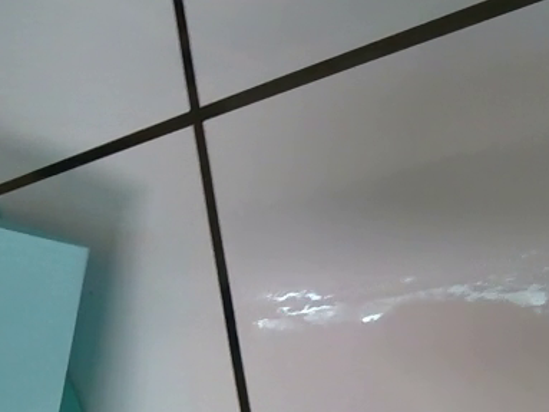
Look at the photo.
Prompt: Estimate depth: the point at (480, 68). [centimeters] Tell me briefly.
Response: The distance between the lens and the point at (480, 68) is 11.9 cm.

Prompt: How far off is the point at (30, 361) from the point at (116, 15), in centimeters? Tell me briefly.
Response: The distance separating the point at (116, 15) and the point at (30, 361) is roughly 10.6 cm.

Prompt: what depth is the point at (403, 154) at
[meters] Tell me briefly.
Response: Looking through the camera, the point at (403, 154) is about 0.127 m away.

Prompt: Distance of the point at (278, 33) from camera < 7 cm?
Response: no

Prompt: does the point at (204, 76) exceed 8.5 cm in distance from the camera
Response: yes

